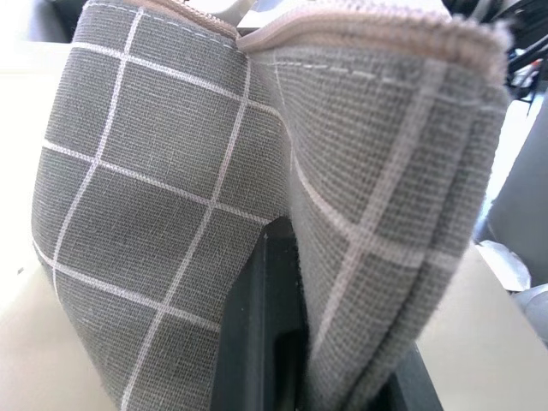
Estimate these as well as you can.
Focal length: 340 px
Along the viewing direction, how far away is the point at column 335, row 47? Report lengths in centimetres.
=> 5.3 centimetres
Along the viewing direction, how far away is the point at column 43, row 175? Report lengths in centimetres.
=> 9.1 centimetres
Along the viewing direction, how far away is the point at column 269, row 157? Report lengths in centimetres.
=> 9.3 centimetres
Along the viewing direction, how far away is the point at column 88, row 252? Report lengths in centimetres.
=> 8.8 centimetres
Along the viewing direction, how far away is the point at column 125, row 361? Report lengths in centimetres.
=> 8.3 centimetres
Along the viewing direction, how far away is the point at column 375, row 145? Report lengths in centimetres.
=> 5.0 centimetres
